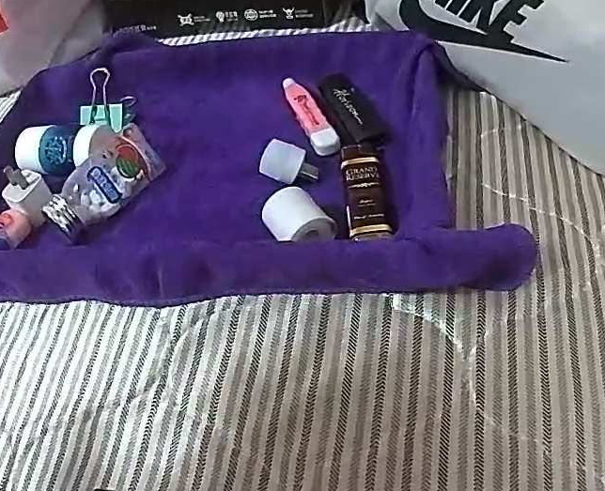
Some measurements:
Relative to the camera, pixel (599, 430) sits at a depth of 231 mm.
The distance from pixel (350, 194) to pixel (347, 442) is 142 mm.
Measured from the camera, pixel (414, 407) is 256 mm away.
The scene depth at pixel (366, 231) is 310 mm.
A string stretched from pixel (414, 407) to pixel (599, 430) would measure 89 mm.
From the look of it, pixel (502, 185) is 339 mm from the camera.
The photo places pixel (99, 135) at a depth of 379 mm.
